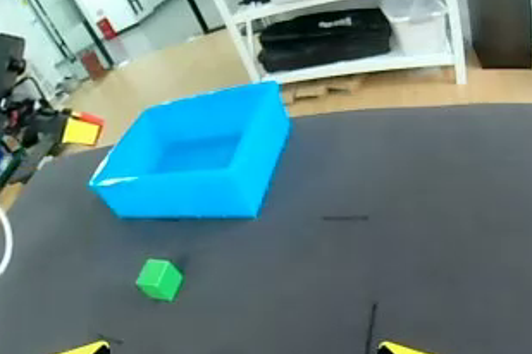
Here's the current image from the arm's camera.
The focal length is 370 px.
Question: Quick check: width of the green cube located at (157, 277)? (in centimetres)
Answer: 4.2

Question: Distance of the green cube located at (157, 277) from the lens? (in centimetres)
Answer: 35.0

